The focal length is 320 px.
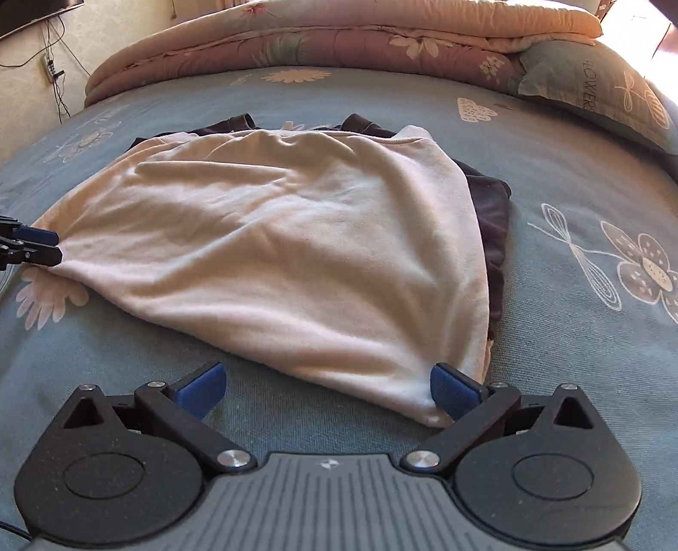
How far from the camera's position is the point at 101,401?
6.4cm

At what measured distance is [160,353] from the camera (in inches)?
5.86

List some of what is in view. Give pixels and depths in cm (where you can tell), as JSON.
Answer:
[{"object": "pillow", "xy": [598, 82]}, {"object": "quilt", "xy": [340, 35], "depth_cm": 68.8}]

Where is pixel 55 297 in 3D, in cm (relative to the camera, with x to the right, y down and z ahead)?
(-22.5, 1.4, 18.0)

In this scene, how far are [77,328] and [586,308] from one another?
1.126 feet

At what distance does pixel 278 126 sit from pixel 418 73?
22.02 inches

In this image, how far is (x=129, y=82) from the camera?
3.018ft

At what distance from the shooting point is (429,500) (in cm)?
4.4

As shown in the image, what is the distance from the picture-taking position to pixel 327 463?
0.179 feet

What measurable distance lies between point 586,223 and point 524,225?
3.33 inches

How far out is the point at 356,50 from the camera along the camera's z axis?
70.2cm

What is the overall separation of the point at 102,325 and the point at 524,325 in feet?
0.850

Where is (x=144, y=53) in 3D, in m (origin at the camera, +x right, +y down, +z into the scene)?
(-0.755, -0.898, 0.860)

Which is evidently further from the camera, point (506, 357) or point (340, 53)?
point (340, 53)

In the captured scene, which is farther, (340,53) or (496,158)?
(340,53)

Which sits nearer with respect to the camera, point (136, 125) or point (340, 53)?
point (136, 125)

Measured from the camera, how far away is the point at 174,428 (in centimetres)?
6.2

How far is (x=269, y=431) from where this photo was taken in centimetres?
13.0
